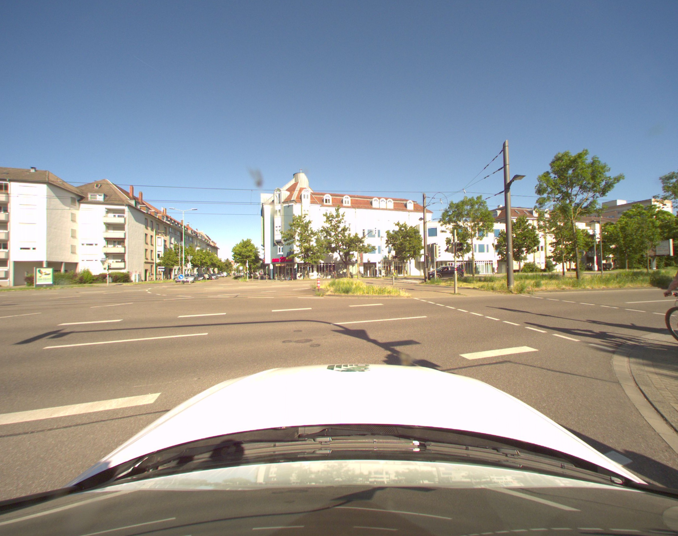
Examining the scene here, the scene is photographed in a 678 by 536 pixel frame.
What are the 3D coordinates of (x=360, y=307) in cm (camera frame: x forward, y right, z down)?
(994, 85, 150)

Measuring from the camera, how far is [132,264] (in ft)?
162

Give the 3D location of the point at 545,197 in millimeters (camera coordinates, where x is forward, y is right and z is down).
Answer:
(16126, 13146, -4394)

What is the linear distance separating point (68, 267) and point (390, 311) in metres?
59.8

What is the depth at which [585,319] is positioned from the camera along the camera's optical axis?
7137mm

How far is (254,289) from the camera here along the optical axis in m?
21.5

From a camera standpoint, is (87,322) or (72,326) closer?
(72,326)

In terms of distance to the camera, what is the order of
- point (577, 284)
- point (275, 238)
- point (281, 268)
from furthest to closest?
point (281, 268) → point (275, 238) → point (577, 284)

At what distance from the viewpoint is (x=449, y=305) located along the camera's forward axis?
394 inches

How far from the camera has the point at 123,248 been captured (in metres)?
46.9

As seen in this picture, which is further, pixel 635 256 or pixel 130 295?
pixel 635 256

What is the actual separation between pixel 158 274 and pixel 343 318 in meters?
68.5

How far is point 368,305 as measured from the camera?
1028 cm

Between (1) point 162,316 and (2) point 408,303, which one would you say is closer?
(1) point 162,316

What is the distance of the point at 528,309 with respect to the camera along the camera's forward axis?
881 centimetres

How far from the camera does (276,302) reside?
39.0 feet

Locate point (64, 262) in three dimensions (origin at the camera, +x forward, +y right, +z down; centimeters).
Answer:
(4224, -4358, -91)

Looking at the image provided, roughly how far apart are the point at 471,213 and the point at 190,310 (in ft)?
77.9

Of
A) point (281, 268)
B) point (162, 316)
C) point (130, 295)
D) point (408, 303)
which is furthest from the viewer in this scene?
point (281, 268)

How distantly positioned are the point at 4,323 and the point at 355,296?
484 inches

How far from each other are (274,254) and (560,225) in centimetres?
4120

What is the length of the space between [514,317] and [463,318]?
5.14 feet

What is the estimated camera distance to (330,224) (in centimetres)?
4576
